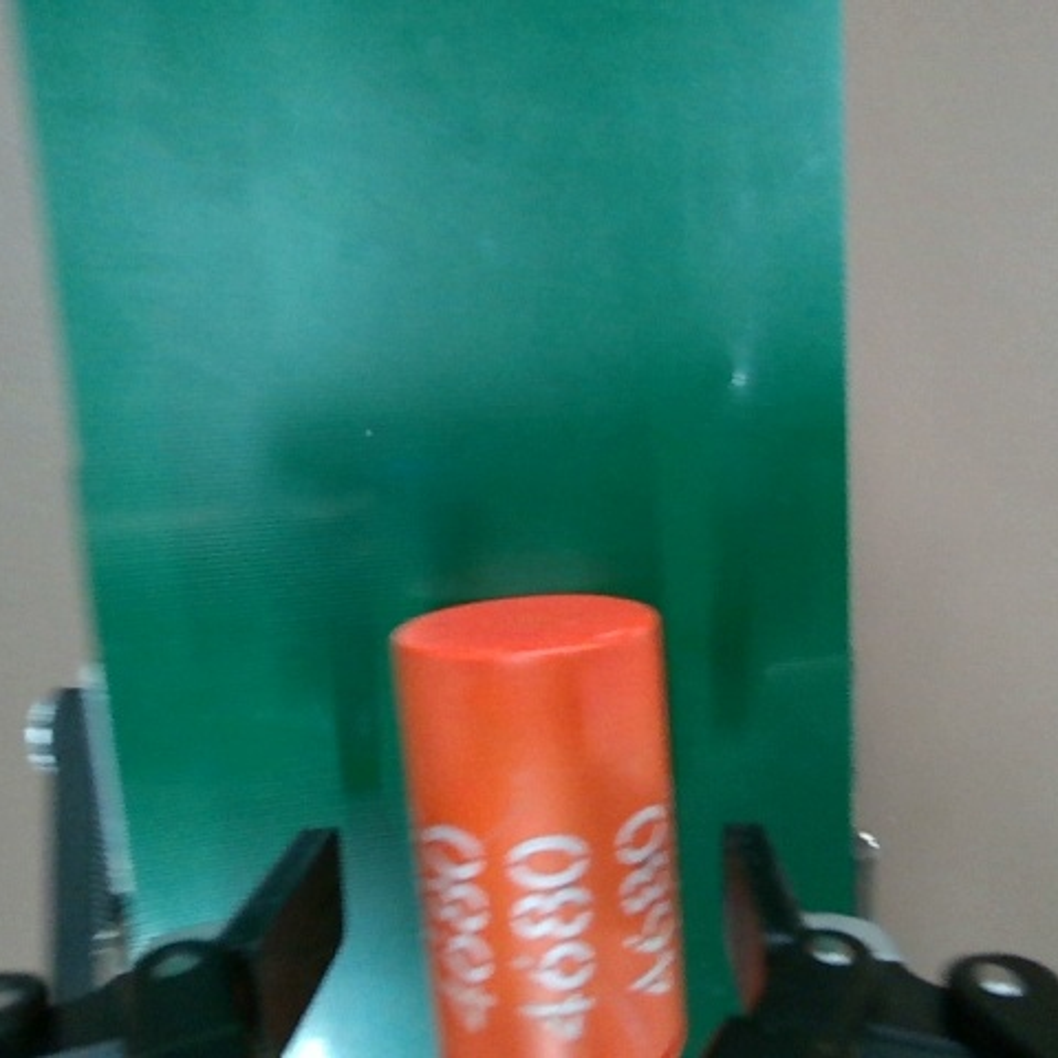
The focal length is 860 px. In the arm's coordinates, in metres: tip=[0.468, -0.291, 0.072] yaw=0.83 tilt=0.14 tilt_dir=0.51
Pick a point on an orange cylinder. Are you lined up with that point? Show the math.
Orange cylinder: at (534, 728)
Where the gripper would land: (535, 861)
Offset right in the picture: about -0.002 m
Offset up in the picture: about 0.039 m
Picture right, in the arm's axes = (cos(yaw), sin(yaw)) = (cos(0.83), sin(0.83)) = (0.675, 0.738)
Picture up, in the arm's axes = (-sin(yaw), cos(yaw)) = (-0.738, 0.675)
Move = offset right * picture right + offset up * picture up = -0.002 * (0.675, 0.738) + 0.039 * (-0.738, 0.675) = (-0.030, 0.025) m
New position = tip + move = (0.468, -0.291) + (-0.030, 0.025) = (0.438, -0.266) m
Distance to move = sqrt((-0.030)^2 + 0.025^2) = 0.039 m
Lined up (within 0.02 m)? 0.039 >= 0.02, so no
